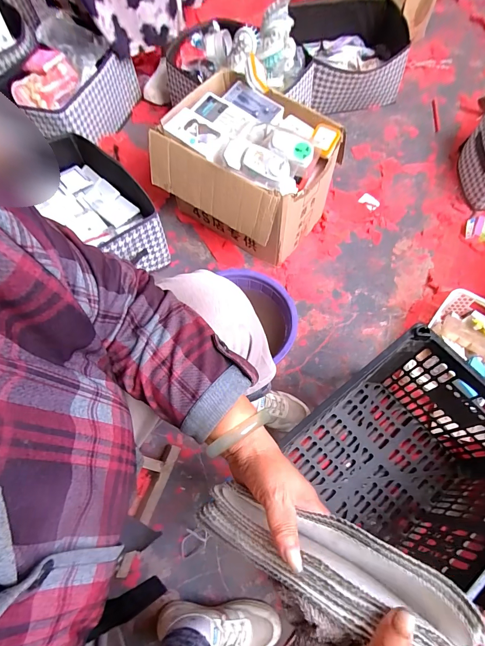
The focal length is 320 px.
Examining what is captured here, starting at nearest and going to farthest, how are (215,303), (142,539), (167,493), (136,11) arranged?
(142,539) → (215,303) → (167,493) → (136,11)

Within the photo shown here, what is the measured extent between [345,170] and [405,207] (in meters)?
0.251

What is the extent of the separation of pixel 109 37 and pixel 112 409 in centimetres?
147.3

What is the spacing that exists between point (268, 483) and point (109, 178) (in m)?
1.067

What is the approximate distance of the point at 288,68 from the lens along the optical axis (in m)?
1.189

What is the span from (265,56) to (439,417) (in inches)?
45.66

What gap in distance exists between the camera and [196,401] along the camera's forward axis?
0.304m

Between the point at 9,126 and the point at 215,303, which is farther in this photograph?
the point at 9,126

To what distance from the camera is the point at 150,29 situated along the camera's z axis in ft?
4.306

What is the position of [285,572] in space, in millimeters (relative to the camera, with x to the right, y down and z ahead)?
(36, 208, 232)

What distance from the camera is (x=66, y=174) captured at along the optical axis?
1142mm

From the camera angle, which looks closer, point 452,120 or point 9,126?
point 9,126

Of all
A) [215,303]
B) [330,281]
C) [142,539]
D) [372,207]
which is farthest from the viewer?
[372,207]

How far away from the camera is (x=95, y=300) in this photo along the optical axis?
27.8 centimetres

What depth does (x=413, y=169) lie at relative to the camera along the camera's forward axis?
4.005 ft

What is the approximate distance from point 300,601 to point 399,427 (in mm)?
648

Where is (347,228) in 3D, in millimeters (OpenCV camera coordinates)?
(348, -291, 1105)

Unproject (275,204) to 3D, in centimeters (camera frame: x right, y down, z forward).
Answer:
(7.9, -25.3, 78.5)

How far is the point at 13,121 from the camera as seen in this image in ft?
3.792

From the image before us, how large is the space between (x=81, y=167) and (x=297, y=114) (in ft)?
2.214

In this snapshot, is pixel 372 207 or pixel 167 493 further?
pixel 372 207

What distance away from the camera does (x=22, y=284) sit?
0.204 metres

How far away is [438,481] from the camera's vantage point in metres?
0.690
